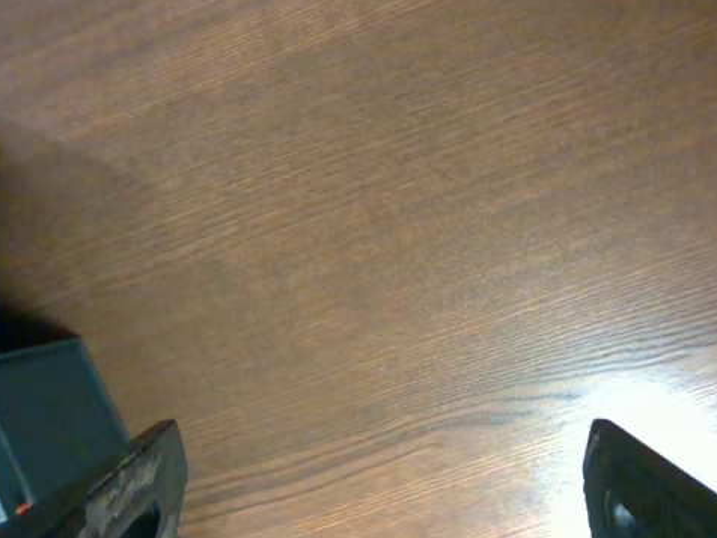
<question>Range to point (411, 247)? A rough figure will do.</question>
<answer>32 centimetres</answer>
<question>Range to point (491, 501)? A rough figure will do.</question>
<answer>32 centimetres</answer>
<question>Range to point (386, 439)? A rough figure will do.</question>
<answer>32 centimetres</answer>
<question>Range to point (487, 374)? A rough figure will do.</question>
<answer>32 centimetres</answer>
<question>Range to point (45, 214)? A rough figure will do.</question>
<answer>34 centimetres</answer>
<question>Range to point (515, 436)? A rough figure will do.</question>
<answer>32 centimetres</answer>
